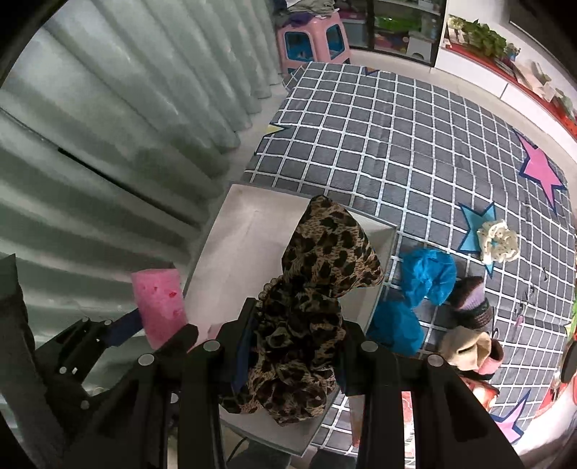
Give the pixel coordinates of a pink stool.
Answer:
(314, 40)

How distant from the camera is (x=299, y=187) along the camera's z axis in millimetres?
345

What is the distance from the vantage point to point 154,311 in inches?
5.52

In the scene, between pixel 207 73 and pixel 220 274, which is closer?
pixel 220 274

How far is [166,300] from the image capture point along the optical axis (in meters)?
0.142

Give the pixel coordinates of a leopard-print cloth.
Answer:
[310,289]

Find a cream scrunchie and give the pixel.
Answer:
(498, 240)

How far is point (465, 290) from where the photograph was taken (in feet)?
0.738

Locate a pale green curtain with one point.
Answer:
(108,126)

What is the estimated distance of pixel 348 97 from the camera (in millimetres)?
368

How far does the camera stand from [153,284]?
0.139 meters

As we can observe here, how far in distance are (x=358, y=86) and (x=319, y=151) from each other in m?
0.206

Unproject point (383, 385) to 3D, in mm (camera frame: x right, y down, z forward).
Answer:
(29, 43, 55)

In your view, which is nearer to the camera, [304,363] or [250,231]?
[304,363]

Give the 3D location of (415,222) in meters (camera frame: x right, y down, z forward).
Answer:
(0.188, -0.035, 0.296)

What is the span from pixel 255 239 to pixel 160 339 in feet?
0.709

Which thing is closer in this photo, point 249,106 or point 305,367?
point 305,367

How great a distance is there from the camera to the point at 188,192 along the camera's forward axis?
2.817 feet

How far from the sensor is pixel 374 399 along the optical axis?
5.1 centimetres

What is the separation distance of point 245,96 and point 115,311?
3.808 feet

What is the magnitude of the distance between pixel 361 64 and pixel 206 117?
1096mm
